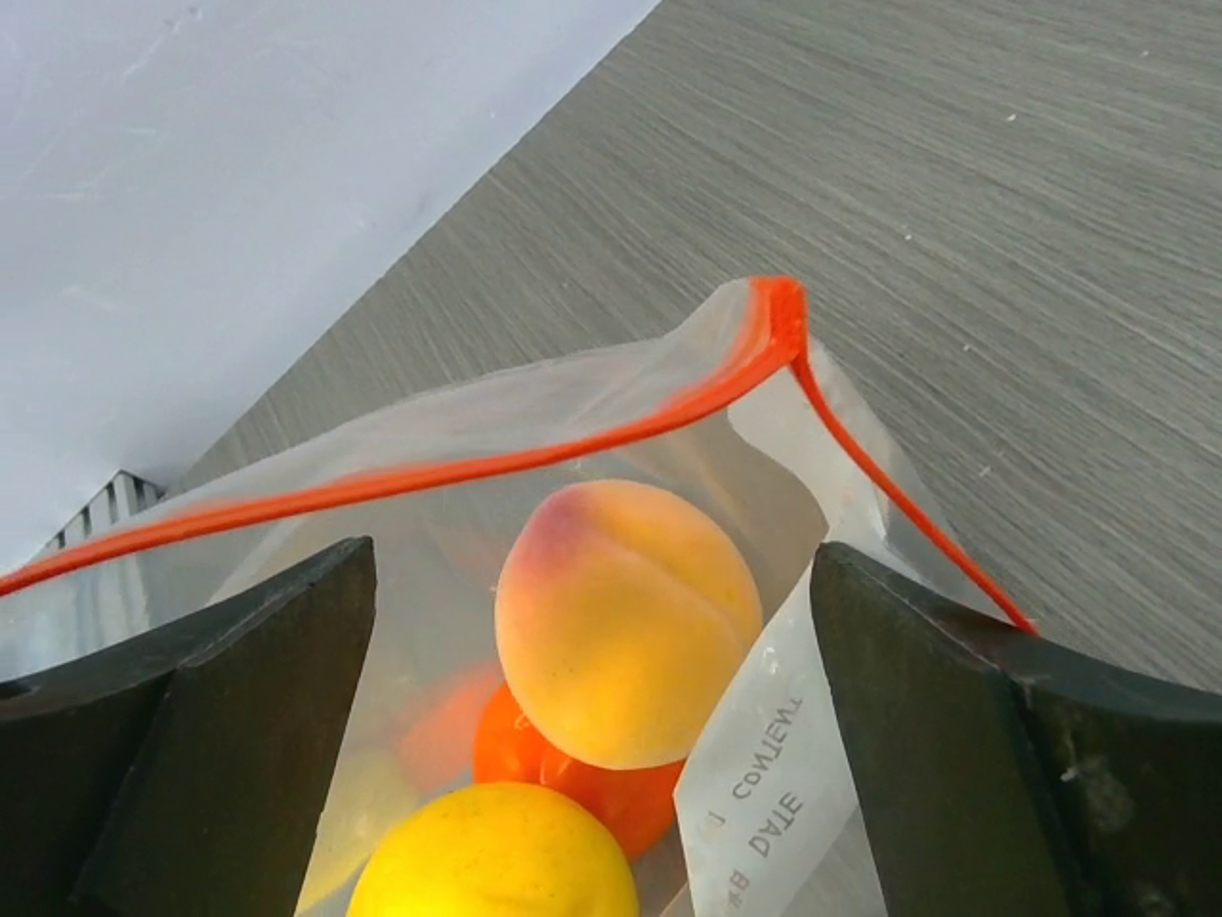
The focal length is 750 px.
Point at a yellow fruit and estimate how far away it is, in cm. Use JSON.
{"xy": [489, 849], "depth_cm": 20.0}
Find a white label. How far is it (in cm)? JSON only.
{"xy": [766, 801], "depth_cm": 14.9}
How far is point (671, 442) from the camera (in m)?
0.358
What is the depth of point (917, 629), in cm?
10.0
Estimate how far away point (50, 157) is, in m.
0.450
